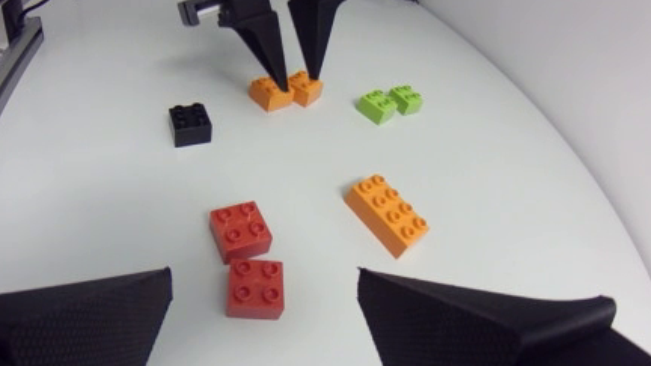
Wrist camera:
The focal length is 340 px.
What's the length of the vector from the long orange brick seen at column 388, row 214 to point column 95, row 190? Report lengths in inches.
Around 9 in, point to point.
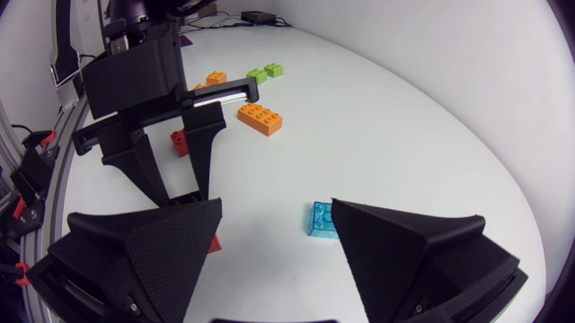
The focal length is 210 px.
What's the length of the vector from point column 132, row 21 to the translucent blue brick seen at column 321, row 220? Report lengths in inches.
Around 9 in, point to point.
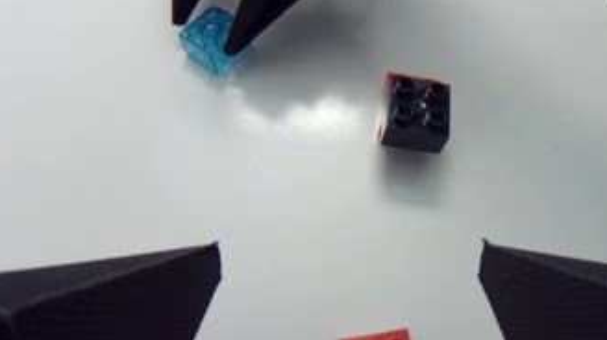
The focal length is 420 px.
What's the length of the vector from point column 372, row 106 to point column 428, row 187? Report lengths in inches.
Around 2 in, point to point.
